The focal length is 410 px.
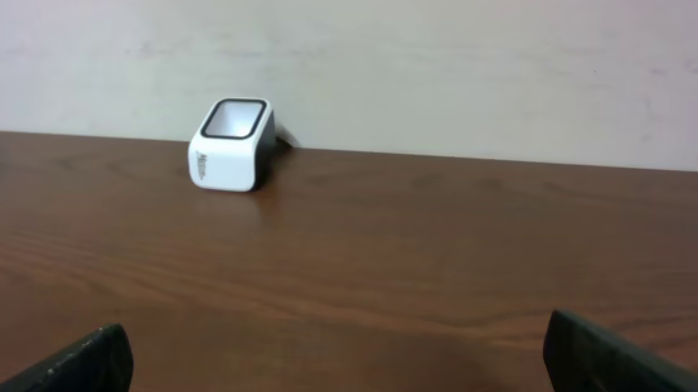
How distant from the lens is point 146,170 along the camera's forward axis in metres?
0.582

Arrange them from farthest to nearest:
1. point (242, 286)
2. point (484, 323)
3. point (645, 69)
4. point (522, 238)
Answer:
point (645, 69) > point (522, 238) > point (242, 286) > point (484, 323)

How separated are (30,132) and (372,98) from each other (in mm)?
633

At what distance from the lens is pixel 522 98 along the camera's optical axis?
569 millimetres

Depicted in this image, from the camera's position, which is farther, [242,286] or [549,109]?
[549,109]

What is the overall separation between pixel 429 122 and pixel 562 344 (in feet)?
1.763

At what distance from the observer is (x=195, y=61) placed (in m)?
0.604

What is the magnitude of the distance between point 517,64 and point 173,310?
19.80 inches

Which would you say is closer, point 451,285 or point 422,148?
point 451,285

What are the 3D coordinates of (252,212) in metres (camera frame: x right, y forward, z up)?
(-0.115, 0.483, -0.020)

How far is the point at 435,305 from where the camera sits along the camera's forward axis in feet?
1.154

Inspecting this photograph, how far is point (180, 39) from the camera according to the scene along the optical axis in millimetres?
591

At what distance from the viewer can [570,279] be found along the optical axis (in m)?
0.385

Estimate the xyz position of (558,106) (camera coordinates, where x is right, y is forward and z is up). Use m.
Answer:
(0.283, 0.567, 0.121)

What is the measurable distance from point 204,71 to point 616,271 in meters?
0.579

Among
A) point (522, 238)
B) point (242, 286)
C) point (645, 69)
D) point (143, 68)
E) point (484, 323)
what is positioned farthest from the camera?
point (143, 68)

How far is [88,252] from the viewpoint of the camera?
0.409 metres

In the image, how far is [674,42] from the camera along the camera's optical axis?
0.511m

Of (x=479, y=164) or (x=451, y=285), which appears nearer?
(x=451, y=285)

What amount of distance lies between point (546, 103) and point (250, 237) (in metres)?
0.431

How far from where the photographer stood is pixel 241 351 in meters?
0.306

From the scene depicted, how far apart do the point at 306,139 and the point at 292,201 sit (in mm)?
163

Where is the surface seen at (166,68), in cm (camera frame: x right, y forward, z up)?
(-28.0, 61.8, 19.6)
